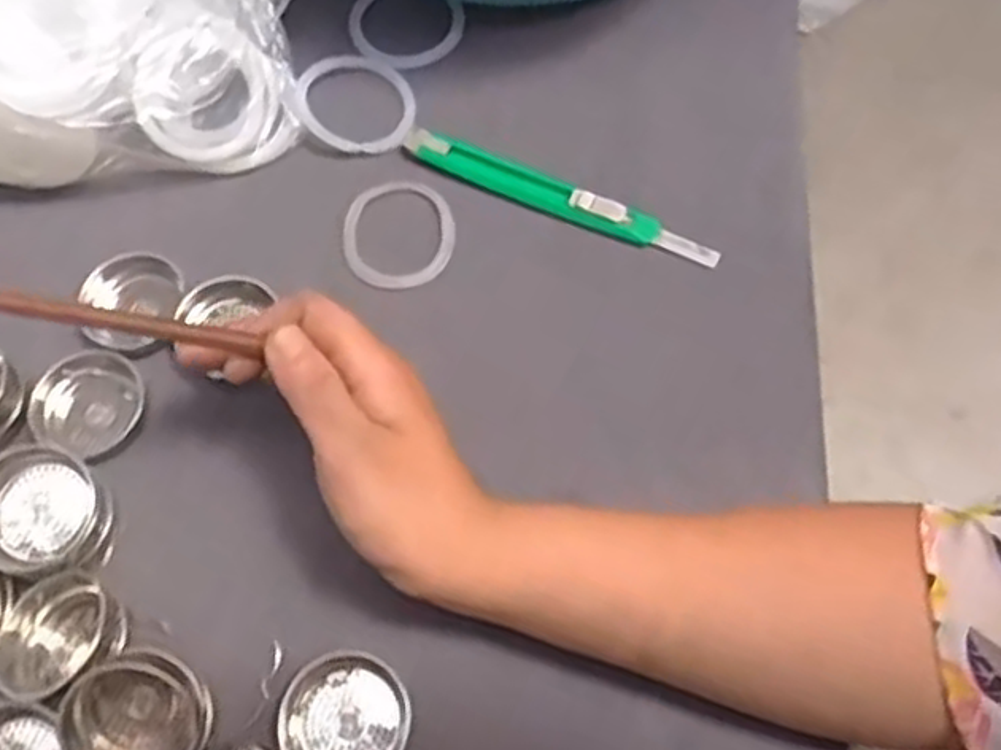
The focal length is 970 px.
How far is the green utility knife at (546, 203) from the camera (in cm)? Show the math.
Edge pixels: (407, 140), (718, 264)
Physical size parallel to the image plane ≈ 15.4 cm
Apparent size = √((718 − 407)² + (264 − 140)²) = 335 px
Distance = focal length × physical size / apparent size = 970 × 15.4 / 335 = 44.6 cm
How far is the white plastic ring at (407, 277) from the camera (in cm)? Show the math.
Edge pixels: (341, 235), (456, 235)
Physical size parallel to the image plane ≈ 5.2 cm
Apparent size = 456 − 341 = 115 px
Distance = focal length × physical size / apparent size = 970 × 5.2 / 115 = 43.9 cm
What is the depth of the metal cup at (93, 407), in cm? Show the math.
Edge pixels: (27, 407), (145, 407)
Physical size parallel to the image plane ≈ 4.9 cm
Apparent size = 145 − 27 = 118 px
Distance = focal length × physical size / apparent size = 970 × 4.9 / 118 = 40.3 cm
